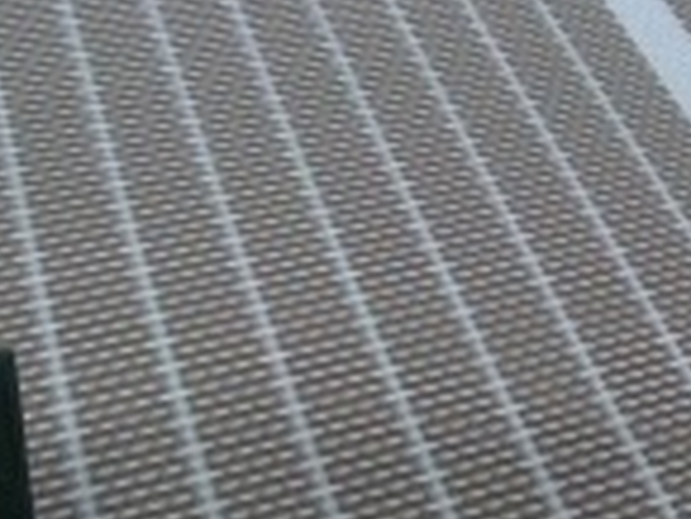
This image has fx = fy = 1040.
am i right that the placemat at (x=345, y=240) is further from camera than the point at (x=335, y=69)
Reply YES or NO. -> NO
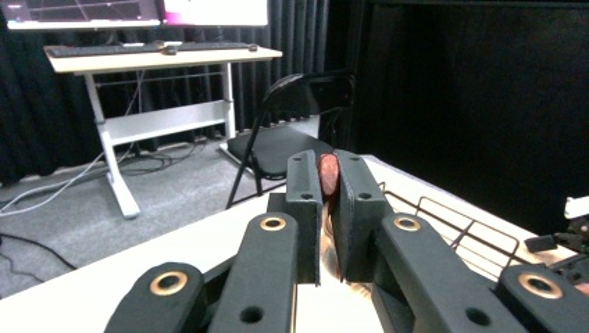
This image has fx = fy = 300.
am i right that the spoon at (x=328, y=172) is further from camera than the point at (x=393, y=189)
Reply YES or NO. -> NO
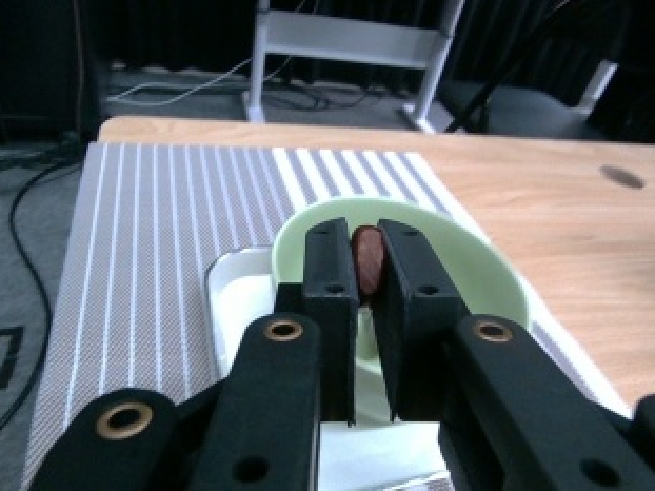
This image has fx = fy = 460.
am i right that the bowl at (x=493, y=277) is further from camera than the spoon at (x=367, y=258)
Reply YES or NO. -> YES
